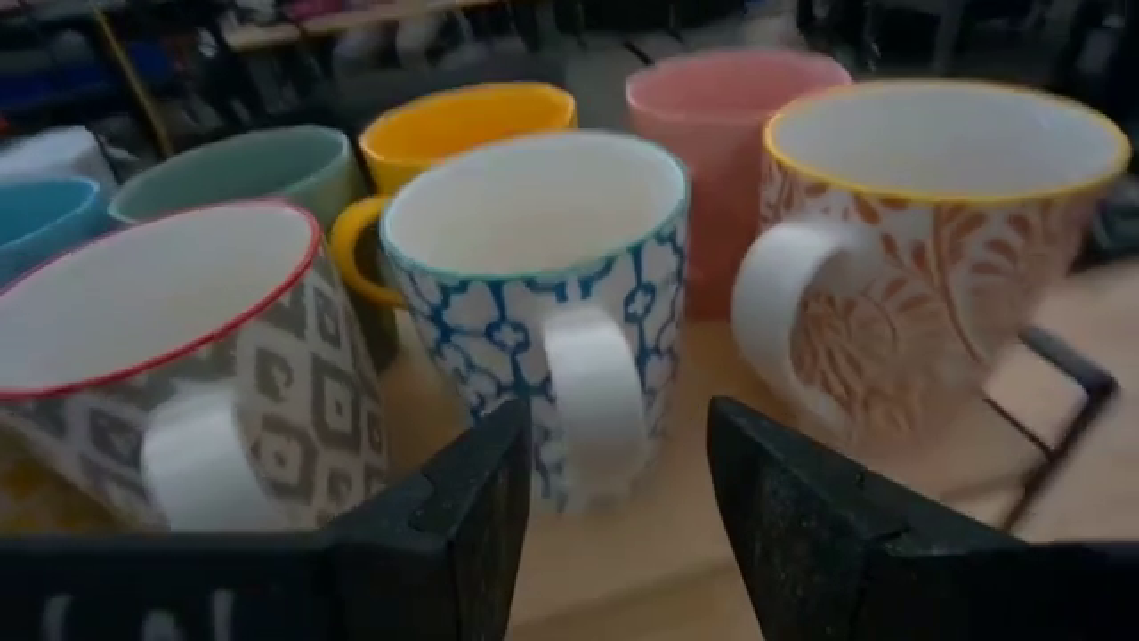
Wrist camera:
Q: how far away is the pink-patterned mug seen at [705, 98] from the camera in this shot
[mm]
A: Roughly 258 millimetres.
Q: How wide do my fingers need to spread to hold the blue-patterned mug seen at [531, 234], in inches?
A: Around 3.2 inches across.
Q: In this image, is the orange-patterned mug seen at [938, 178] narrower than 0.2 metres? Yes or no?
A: Yes.
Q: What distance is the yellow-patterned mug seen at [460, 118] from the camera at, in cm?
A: The yellow-patterned mug seen at [460, 118] sits about 25.9 centimetres away.
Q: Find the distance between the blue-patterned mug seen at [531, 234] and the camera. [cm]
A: 18.0 centimetres.
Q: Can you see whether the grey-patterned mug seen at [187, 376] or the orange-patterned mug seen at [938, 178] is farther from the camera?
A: The orange-patterned mug.
